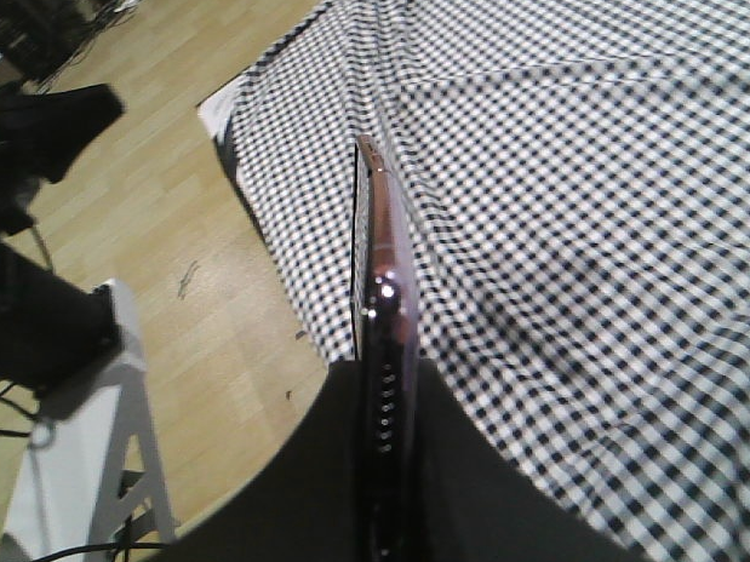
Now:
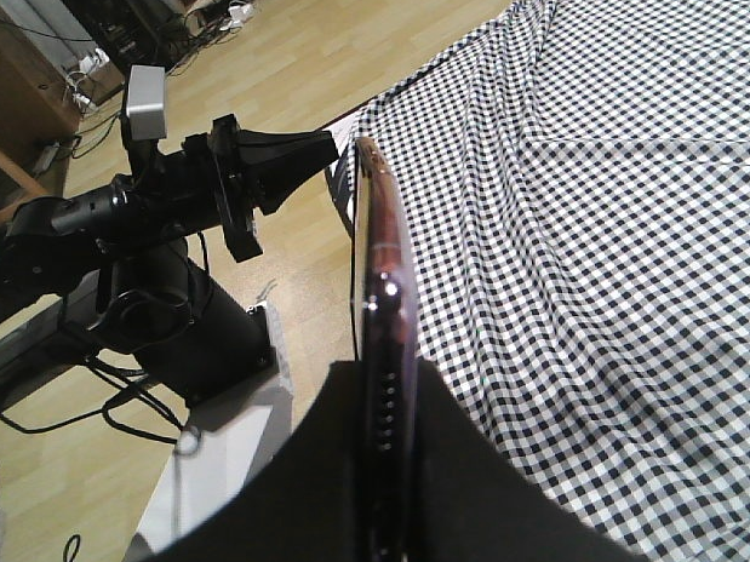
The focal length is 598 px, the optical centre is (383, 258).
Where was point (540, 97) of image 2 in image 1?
[414, 39]
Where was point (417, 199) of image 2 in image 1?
[303, 158]
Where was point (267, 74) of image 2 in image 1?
[168, 52]
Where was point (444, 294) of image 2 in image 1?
[333, 250]
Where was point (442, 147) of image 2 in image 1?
[324, 101]
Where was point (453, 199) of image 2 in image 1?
[337, 153]
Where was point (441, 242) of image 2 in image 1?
[328, 199]
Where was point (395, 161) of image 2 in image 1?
[281, 122]
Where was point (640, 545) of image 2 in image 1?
[522, 467]
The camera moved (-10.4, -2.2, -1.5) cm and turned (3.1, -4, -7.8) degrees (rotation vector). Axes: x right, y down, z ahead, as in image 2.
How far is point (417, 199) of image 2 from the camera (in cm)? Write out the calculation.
Same point in image 1: (303, 158)
Lens distortion: small
With the camera's turn undone = (303, 158) rotated by (-3.1, 4, 7.8) degrees = (357, 184)
Disparity in x = 357 - 417 = -60 px
Pixels from centre = 357 - 383 = -26 px
Depth = (focal length × move right - pixels from centre × move ahead) / disparity = (598 × (-10.4) - (-26) × (-1.5)) / (-60) = (-6219.2 - 39) / (-60) = -6258.2 / (-60) = 104.3 cm
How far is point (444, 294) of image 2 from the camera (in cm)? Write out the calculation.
Same point in image 1: (333, 250)
Lens distortion: small
With the camera's turn undone = (333, 250) rotated by (-3.1, 4, 7.8) degrees = (374, 278)
Disparity in x = 374 - 444 = -70 px
Pixels from centre = 374 - 383 = -9 px
Depth = (focal length × move right - pixels from centre × move ahead) / disparity = (598 × (-10.4) - (-9) × (-1.5)) / (-70) = (-6219.2 - 13.5) / (-70) = -6232.7 / (-70) = 89.0 cm
